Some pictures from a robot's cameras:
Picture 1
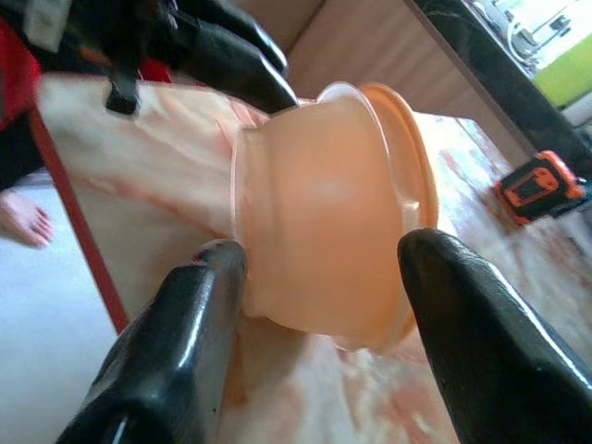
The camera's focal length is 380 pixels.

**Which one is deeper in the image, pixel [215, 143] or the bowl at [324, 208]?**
The more distant is pixel [215, 143].

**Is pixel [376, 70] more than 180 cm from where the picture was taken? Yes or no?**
no

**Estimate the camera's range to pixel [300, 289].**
14.2 cm from the camera.

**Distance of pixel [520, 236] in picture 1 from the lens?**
Looks like 52.1 cm.

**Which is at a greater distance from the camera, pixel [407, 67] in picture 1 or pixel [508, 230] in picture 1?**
Probably pixel [407, 67] in picture 1.

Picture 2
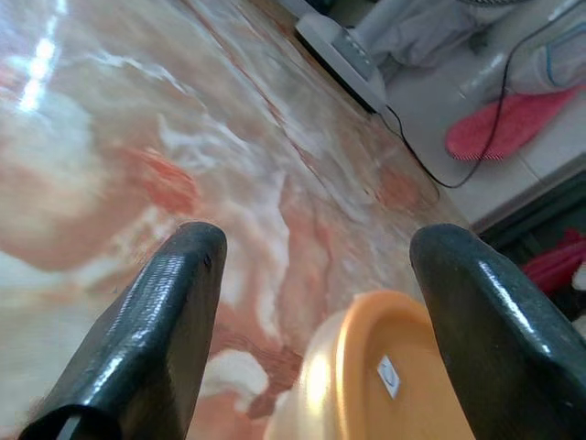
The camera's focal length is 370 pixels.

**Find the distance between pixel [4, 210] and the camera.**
It's roughly 12.2 cm from the lens.

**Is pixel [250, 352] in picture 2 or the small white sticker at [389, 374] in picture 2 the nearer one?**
The small white sticker at [389, 374] in picture 2.

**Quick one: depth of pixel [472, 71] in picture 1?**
The depth is 96.0 cm.

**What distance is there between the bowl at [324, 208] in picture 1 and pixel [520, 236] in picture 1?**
I'd say 49.0 cm.

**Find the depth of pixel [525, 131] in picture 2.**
Around 71.4 cm.

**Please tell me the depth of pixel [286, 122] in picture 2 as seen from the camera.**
I'd say 34.4 cm.

